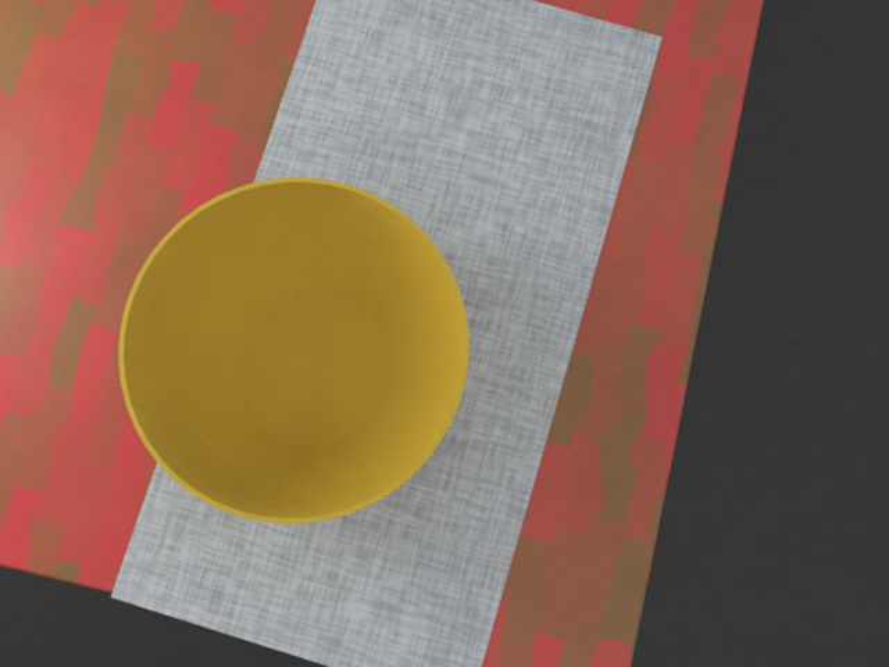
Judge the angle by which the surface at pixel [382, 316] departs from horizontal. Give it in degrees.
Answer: about 39°
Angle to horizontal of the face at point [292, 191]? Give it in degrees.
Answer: about 86°
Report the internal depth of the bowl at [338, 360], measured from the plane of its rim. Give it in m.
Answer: about 0.11 m
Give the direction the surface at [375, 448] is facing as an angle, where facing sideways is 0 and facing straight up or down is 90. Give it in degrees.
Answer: about 44°
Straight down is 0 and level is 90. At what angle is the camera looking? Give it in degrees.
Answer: about 10°
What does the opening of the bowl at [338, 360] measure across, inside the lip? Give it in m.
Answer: about 0.23 m
